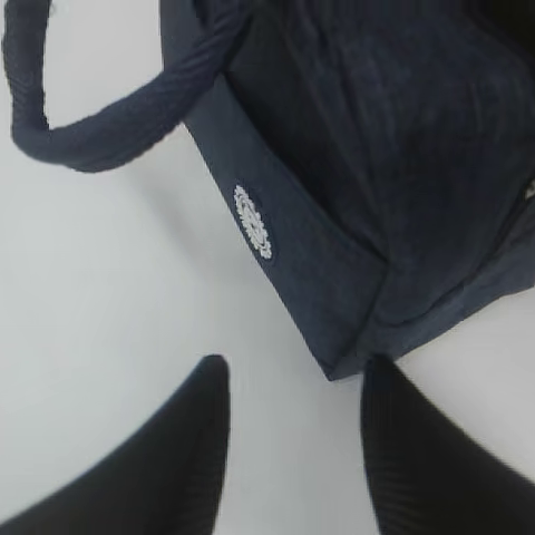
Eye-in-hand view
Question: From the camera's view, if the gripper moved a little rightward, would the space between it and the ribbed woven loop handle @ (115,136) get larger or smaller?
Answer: larger

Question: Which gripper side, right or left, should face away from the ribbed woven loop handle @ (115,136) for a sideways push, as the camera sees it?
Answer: right

